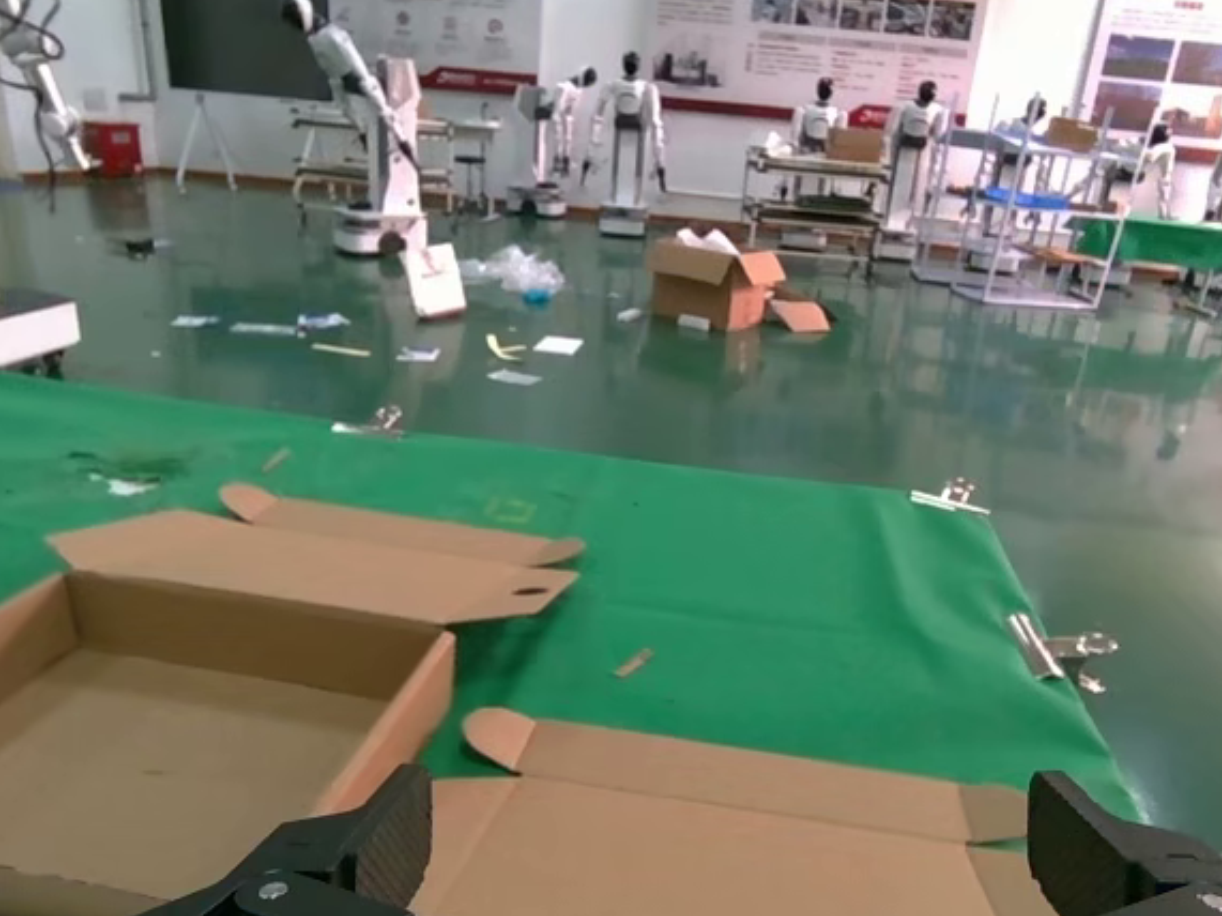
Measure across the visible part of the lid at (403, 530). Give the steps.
Real size ≈ 29.3 cm
Edges: (222, 500), (568, 558)
Size in the image = √((568 - 222)² + (558 - 500)²) = 351 px
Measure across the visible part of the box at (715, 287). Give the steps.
Real size ≈ 63.4 cm
Edges: (653, 280), (768, 293)
Size in the image = √((768 - 653)² + (293 - 280)²) = 116 px
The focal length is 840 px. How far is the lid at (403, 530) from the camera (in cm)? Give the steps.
Distance from the camera = focal length · real size / size in the image = 840 · 29.3 / 351 = 70.1 cm
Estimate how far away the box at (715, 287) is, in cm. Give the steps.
Distance from the camera = focal length · real size / size in the image = 840 · 63.4 / 116 = 459.1 cm
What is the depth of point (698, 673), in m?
0.546
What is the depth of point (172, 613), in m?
0.496
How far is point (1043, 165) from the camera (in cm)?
597.9
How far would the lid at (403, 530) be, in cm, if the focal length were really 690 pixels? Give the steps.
Distance from the camera = focal length · real size / size in the image = 690 · 29.3 / 351 = 57.6 cm
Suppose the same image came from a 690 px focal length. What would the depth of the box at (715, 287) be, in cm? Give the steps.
Distance from the camera = focal length · real size / size in the image = 690 · 63.4 / 116 = 377.1 cm
